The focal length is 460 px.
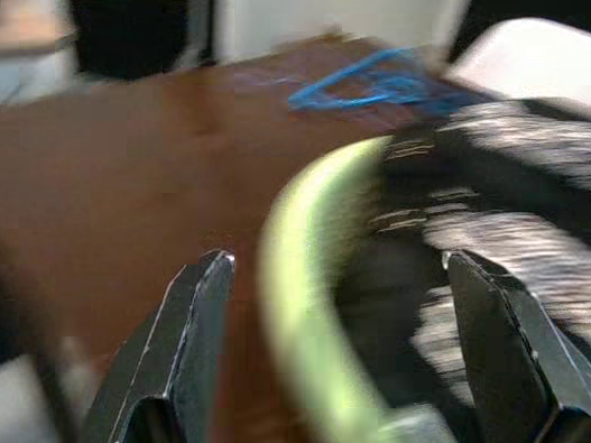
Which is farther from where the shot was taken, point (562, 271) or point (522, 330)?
point (562, 271)

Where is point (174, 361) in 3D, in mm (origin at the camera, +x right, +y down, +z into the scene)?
(-19, 22, 73)

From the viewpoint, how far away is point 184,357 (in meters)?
0.075

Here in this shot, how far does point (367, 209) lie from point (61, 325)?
21.2 cm

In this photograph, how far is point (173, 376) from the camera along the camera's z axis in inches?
2.79

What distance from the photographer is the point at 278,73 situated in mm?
662

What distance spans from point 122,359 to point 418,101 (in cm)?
65.7

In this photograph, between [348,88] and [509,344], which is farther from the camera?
[348,88]

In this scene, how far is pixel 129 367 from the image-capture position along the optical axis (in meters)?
0.073

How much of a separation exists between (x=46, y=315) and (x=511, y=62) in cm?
92.6

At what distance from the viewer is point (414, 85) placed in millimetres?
711

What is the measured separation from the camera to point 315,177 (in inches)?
10.52

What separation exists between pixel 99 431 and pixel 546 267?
208 mm

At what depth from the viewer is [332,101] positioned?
1.997 ft

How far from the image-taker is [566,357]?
72 mm

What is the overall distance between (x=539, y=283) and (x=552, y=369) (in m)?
0.154

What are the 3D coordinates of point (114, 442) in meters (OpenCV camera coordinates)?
(-0.024, 0.030, 0.063)

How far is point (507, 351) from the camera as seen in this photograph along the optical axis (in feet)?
0.262

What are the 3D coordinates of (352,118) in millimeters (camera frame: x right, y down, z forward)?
(73, -131, 576)

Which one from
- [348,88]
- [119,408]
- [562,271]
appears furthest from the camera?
[348,88]

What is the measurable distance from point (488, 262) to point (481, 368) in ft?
0.074

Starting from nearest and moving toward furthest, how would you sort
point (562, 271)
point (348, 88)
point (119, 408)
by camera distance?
point (119, 408)
point (562, 271)
point (348, 88)

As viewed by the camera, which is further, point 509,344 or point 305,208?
point 305,208
